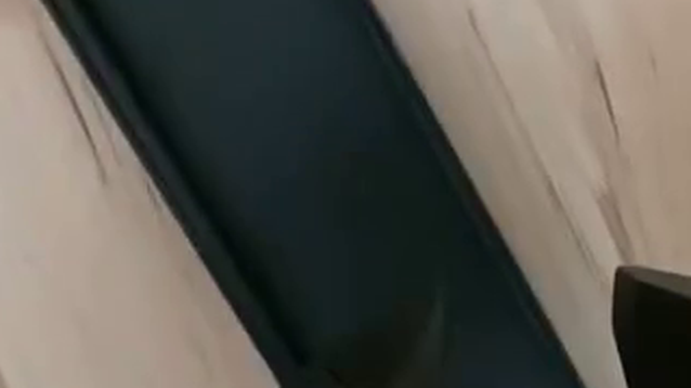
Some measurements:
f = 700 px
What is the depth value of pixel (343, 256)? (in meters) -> 0.143 meters
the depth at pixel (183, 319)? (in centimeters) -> 15.0 centimeters
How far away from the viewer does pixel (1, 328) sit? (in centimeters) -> 15.5 centimeters
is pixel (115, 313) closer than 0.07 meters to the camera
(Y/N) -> N
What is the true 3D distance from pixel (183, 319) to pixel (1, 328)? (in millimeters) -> 37 millimeters
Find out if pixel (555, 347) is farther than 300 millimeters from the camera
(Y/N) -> N
